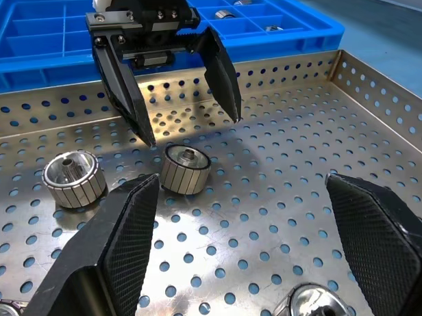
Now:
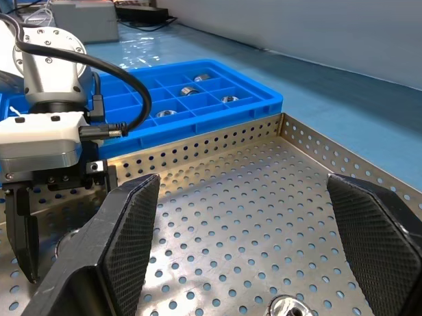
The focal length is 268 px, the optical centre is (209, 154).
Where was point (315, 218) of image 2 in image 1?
hidden
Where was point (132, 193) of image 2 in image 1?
on the gripper
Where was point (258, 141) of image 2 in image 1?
[303, 84]
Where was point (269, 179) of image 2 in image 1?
[310, 130]
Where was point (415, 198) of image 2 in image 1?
out of view
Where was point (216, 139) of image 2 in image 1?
[250, 72]
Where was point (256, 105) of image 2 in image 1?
[308, 34]
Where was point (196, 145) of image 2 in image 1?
hidden
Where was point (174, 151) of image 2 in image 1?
[195, 81]
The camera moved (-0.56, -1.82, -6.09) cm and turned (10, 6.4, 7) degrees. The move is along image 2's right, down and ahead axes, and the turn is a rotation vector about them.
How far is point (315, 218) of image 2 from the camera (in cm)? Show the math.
In image 1: hidden, so can't triangulate
Depth by eye ≈ 27.7 cm
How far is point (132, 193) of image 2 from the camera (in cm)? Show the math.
In image 1: it moves with the camera, so can't triangulate
Depth by eye ≈ 7.8 cm
